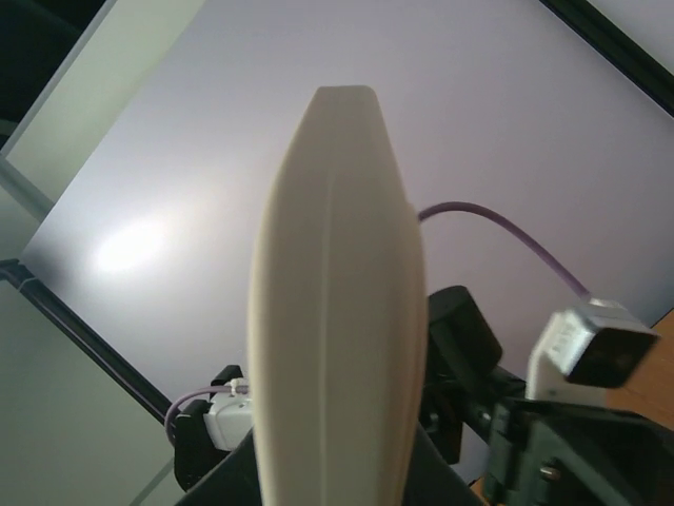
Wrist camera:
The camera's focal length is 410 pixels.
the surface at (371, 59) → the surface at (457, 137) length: 19.6 cm.
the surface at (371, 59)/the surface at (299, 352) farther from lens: The surface at (371, 59).
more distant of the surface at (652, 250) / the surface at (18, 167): The surface at (18, 167).
